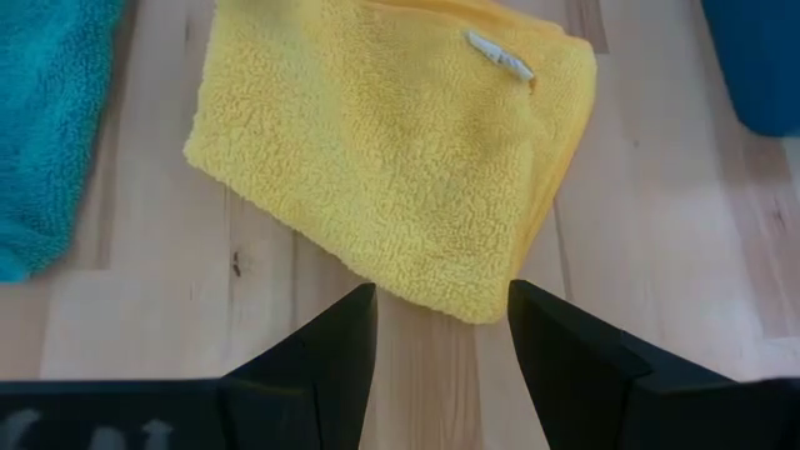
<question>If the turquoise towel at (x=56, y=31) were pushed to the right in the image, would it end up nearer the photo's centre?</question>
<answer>Yes.</answer>
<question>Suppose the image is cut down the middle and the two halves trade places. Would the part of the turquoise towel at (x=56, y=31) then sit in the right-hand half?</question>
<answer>Yes.</answer>
